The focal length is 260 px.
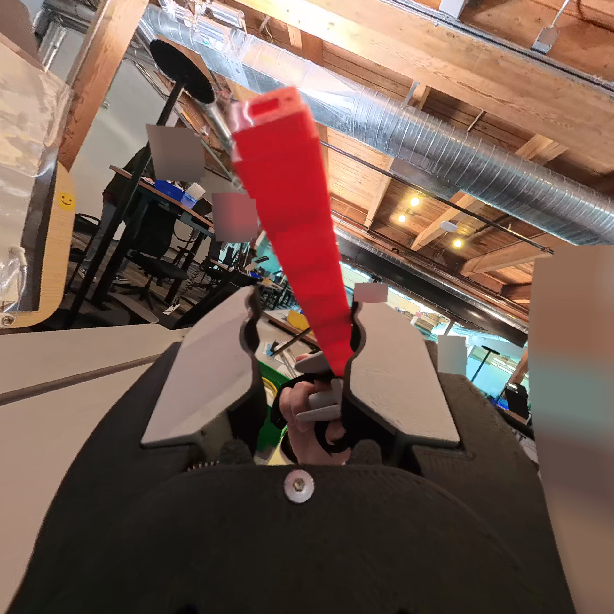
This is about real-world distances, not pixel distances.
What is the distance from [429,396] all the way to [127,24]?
139.49 inches

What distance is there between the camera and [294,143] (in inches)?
2.74

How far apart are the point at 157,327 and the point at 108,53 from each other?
278.1cm

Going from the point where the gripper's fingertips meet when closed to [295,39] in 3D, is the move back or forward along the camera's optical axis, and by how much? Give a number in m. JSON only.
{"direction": "forward", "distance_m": 2.284}

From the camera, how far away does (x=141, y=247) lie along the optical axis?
8.682 ft

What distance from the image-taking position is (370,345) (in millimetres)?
89

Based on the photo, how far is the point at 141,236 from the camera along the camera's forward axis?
262.0cm

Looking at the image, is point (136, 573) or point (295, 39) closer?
point (136, 573)

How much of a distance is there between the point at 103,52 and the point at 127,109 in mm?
2810

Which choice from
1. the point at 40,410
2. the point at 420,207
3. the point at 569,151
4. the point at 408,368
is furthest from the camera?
the point at 420,207

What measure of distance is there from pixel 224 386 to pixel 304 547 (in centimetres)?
4.3

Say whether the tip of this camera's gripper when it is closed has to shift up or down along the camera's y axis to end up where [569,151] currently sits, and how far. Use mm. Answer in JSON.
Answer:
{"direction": "up", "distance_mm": 1465}

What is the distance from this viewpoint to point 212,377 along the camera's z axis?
0.08m

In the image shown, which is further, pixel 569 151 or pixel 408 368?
pixel 569 151

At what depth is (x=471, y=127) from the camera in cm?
271.7

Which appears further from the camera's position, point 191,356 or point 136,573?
point 191,356

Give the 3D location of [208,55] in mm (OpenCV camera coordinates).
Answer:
(-967, -2460, 2516)

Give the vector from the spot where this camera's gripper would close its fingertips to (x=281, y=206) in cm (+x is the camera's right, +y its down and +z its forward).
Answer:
(-0.7, -2.4, -6.2)

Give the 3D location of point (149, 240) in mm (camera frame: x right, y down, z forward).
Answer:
(-1666, -707, 2731)

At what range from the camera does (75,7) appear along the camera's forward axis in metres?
2.70

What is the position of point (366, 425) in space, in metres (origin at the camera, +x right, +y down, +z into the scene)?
(0.016, 0.032, 0.069)

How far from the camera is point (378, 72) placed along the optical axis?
2733mm

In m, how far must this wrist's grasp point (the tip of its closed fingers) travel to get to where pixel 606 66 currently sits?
2.92

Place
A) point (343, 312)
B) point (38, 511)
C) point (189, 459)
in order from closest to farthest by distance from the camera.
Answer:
point (189, 459) < point (343, 312) < point (38, 511)

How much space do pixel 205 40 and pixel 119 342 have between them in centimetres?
310.1

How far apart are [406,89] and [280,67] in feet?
4.53

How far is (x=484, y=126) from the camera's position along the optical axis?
2700mm
